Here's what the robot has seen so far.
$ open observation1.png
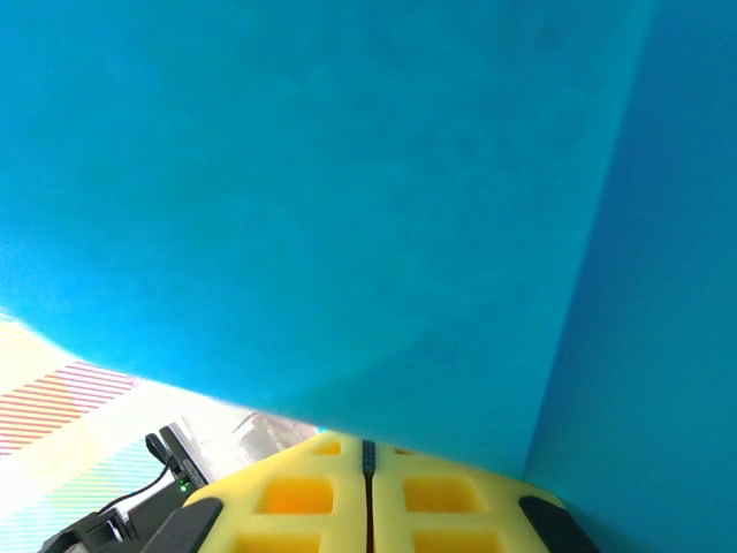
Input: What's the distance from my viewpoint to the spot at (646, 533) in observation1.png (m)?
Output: 0.054
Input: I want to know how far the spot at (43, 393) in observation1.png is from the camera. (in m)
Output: 0.617
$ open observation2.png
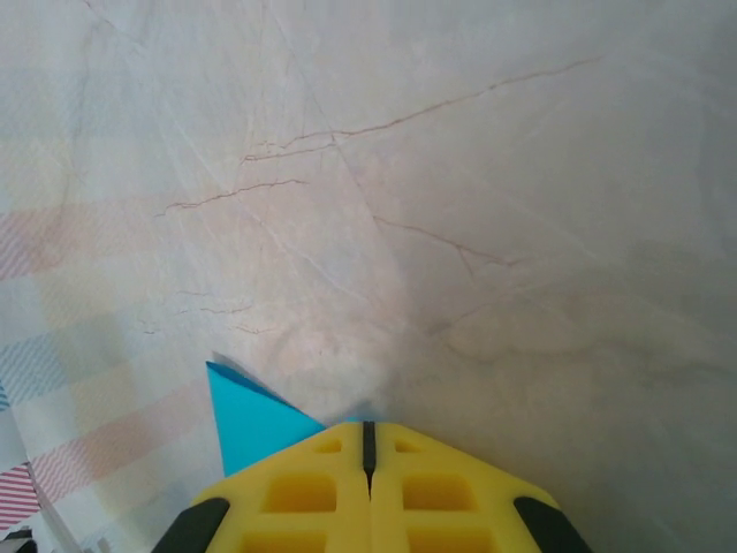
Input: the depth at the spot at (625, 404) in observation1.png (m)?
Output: 0.052
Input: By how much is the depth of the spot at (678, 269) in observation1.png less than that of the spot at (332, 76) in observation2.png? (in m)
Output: 0.037
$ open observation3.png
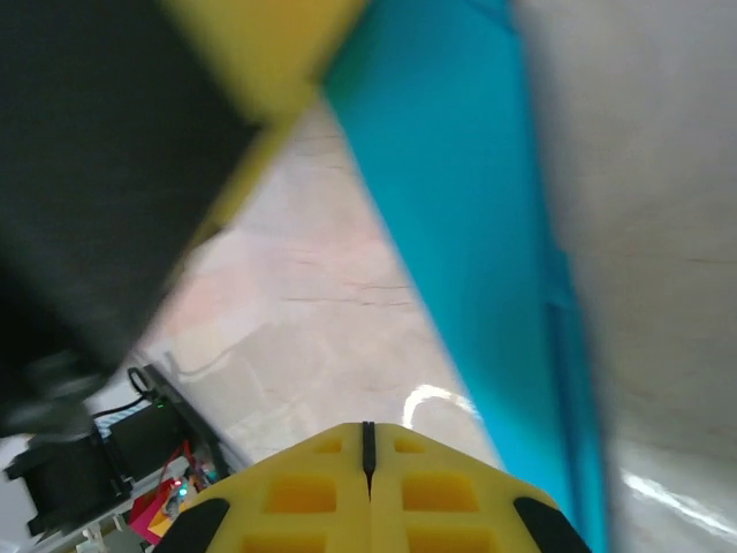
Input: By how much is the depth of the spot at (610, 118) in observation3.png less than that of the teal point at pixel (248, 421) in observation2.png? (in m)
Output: 0.066
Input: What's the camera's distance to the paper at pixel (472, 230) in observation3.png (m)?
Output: 0.096
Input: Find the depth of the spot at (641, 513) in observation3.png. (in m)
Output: 0.091
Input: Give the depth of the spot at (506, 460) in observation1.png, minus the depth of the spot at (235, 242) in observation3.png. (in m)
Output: -0.132
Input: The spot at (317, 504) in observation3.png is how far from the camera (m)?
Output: 0.072
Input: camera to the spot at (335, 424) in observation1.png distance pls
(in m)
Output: 0.073
